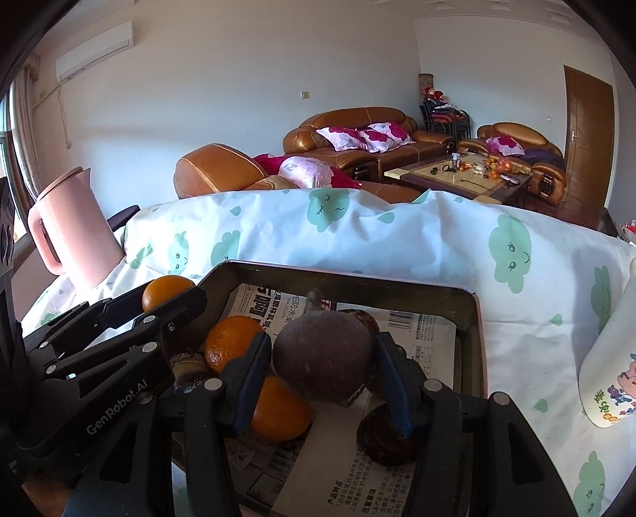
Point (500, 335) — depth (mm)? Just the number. 148
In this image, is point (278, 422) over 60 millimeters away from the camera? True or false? True
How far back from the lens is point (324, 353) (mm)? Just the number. 90
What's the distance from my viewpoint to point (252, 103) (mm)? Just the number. 1972
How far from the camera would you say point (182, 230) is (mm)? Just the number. 290
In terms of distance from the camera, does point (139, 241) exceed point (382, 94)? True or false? False
